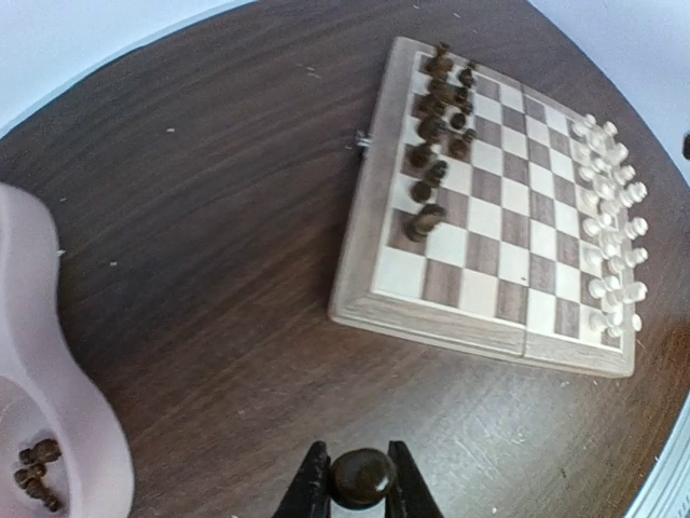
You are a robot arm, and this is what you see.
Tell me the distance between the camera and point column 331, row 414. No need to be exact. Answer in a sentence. It's 23 centimetres away.
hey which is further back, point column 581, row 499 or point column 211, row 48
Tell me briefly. Farther: point column 211, row 48
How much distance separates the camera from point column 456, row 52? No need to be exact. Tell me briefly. Looks like 36 centimetres.
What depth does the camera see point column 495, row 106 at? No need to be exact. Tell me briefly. Somewhere near 31 centimetres.
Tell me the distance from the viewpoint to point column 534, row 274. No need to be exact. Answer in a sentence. It's roughly 26 centimetres from the lens.
